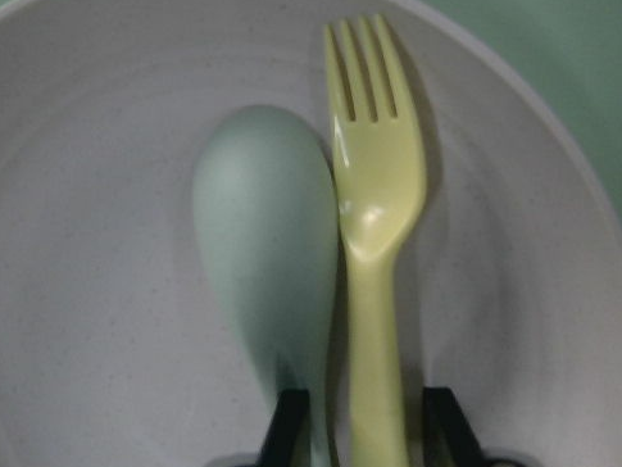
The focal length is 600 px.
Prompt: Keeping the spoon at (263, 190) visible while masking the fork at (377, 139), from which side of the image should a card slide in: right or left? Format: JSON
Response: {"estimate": "right"}

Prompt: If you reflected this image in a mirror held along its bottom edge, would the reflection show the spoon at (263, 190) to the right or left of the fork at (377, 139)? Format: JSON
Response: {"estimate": "left"}

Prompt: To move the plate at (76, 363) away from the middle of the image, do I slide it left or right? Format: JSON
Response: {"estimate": "left"}

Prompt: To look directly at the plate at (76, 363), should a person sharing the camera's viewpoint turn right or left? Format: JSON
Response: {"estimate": "left"}

